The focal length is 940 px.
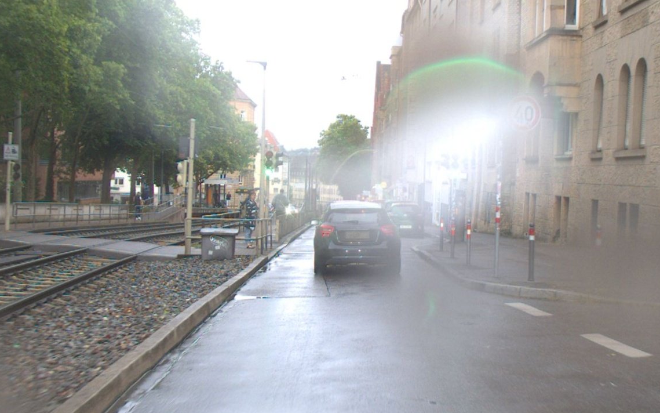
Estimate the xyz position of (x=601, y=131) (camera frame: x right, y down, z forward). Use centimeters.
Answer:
(722, -189, 2463)

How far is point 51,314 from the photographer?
1306cm

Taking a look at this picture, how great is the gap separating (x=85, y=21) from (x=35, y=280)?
110 feet

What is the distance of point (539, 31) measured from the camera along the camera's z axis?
27.6m

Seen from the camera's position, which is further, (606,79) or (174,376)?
(606,79)

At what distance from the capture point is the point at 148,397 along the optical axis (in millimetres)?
7500

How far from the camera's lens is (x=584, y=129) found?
25642 mm

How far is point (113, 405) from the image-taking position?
678 cm

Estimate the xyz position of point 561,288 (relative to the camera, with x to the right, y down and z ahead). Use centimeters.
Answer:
(345, 117, 1384)

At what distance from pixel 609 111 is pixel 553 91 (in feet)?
9.99

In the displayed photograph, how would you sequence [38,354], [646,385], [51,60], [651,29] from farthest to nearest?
[51,60], [651,29], [38,354], [646,385]

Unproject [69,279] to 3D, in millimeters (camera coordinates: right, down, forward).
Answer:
(-5092, 1356, 18590)

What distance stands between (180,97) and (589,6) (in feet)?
158

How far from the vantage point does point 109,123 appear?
63178mm

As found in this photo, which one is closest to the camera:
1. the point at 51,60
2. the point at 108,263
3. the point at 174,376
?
the point at 174,376

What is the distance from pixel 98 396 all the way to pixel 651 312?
25.3 ft

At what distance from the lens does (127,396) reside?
7196 millimetres

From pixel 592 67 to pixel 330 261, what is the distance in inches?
427

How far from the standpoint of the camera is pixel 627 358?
8.93 meters

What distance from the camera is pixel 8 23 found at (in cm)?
3859

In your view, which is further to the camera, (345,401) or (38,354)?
(38,354)

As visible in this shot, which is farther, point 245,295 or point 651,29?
point 651,29

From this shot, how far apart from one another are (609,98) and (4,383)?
18603 millimetres
